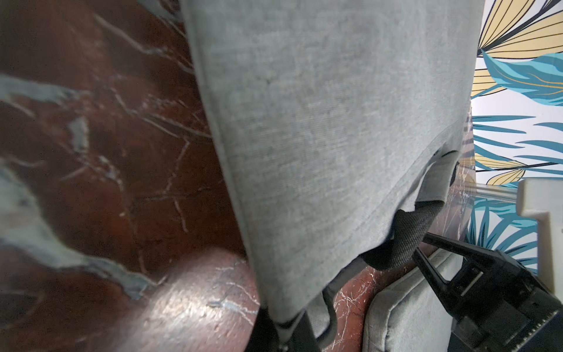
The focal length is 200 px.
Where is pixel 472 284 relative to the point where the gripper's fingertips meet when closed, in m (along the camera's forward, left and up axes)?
(0.081, -0.172, -0.041)

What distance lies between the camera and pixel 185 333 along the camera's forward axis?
0.325 ft

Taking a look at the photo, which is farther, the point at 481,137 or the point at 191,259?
the point at 481,137

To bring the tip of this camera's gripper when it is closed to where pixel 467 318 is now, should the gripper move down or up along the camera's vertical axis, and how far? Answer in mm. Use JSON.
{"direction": "down", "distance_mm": 60}

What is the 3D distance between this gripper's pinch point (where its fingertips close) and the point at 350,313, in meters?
0.16

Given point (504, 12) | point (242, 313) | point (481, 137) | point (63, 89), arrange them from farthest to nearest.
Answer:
point (481, 137) > point (504, 12) > point (242, 313) > point (63, 89)

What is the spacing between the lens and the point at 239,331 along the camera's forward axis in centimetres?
12.0

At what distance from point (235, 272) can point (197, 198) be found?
4.7 centimetres

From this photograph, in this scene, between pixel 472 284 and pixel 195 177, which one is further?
pixel 472 284

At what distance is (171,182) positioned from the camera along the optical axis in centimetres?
8.6

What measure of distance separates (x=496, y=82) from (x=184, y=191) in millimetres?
631

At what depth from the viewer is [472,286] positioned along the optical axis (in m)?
0.17

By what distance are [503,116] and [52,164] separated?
747 millimetres

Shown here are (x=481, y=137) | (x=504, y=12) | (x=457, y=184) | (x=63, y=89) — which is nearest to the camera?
(x=63, y=89)

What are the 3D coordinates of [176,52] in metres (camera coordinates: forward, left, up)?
(0.081, 0.043, 0.047)

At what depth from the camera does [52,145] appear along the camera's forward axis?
0.06 m

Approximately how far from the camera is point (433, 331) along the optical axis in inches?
11.70

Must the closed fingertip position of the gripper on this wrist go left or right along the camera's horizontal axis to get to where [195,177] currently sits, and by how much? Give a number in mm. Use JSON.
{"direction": "left", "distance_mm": 40}

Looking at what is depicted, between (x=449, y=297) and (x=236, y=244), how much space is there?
0.21 m

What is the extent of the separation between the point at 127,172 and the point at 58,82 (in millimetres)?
32

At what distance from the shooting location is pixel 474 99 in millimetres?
468

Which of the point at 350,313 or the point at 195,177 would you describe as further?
the point at 350,313

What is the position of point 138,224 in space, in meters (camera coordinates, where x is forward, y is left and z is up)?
(0.081, 0.058, -0.019)

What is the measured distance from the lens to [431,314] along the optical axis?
0.28 meters

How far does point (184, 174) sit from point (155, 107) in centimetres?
2.8

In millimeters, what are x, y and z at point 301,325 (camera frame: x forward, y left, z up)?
(66, -7, -47)

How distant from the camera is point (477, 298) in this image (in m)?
0.17
